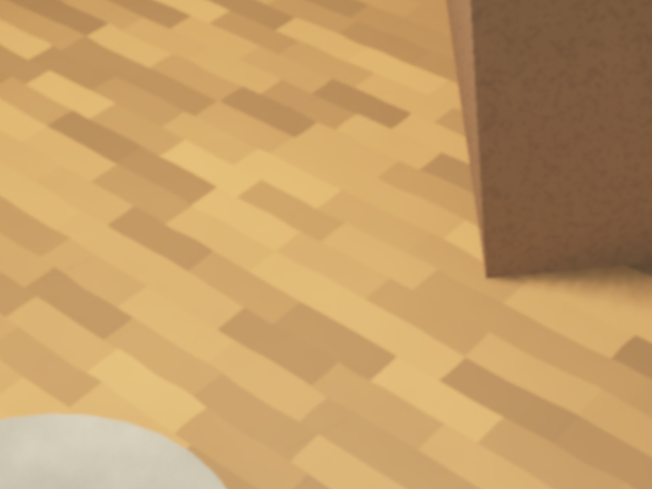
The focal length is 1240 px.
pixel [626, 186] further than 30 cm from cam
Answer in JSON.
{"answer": true}
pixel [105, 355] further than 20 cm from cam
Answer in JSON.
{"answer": true}
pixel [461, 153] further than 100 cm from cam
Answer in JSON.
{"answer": false}
